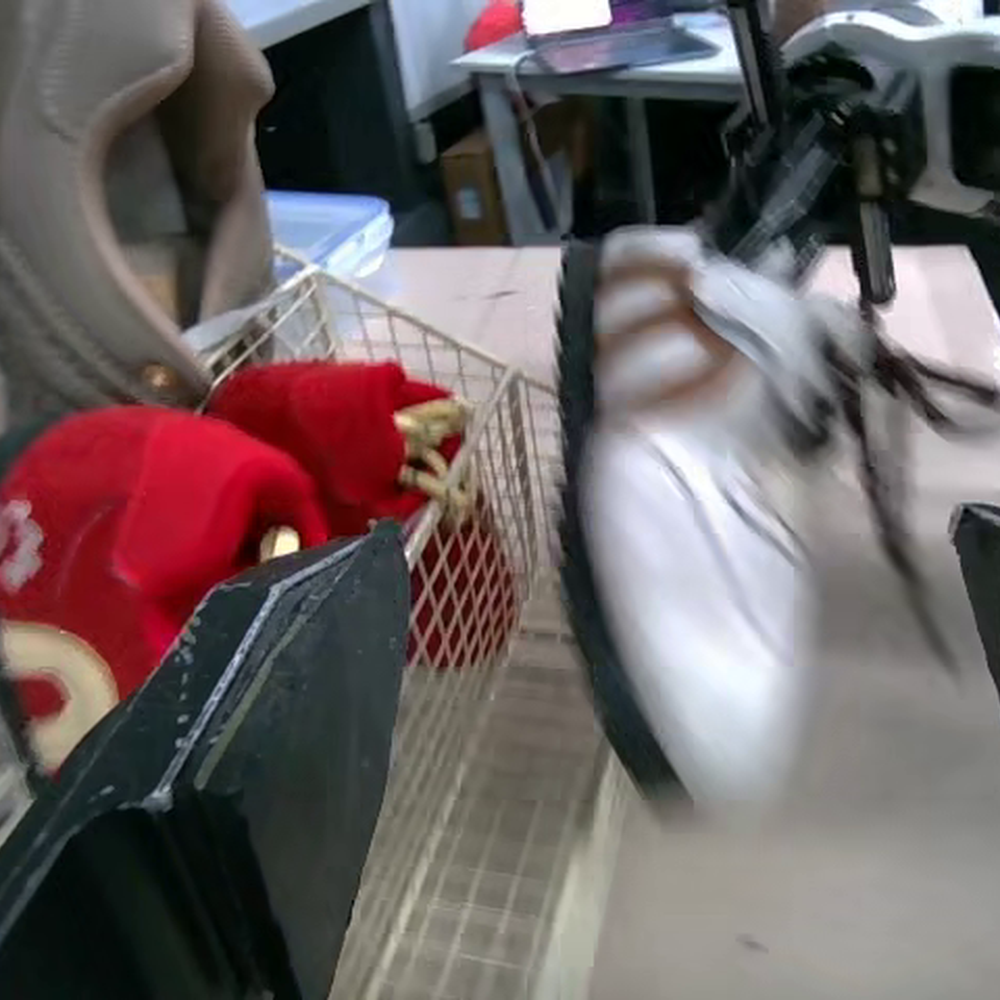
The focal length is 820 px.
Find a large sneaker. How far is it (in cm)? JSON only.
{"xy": [692, 355], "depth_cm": 18.4}
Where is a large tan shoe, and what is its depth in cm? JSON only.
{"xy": [96, 123], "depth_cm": 19.7}
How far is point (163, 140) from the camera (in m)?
0.239
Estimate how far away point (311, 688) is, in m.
0.069
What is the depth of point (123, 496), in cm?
15.6
